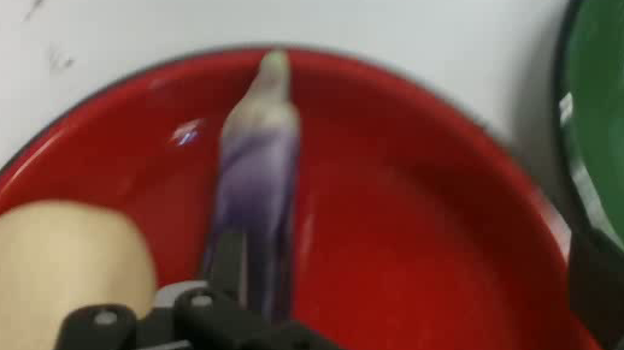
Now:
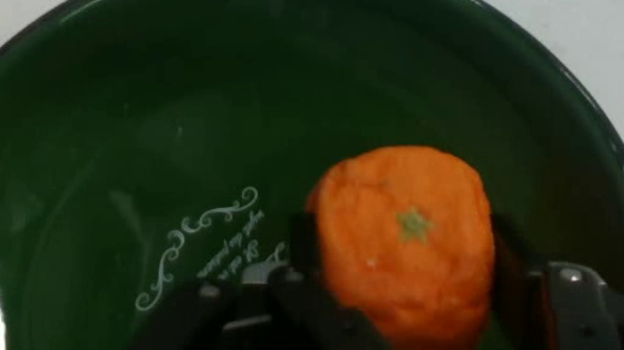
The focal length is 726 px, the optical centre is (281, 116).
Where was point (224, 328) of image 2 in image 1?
on the gripper
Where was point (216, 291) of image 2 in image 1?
on the gripper
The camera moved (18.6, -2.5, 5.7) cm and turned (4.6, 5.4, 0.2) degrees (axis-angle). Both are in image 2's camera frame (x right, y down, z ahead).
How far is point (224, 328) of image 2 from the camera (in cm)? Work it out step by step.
Same point in image 1: it moves with the camera, so can't triangulate
Depth by eye ≈ 13.0 cm
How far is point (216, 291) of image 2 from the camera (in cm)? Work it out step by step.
Same point in image 1: it moves with the camera, so can't triangulate
Depth by eye ≈ 13.2 cm
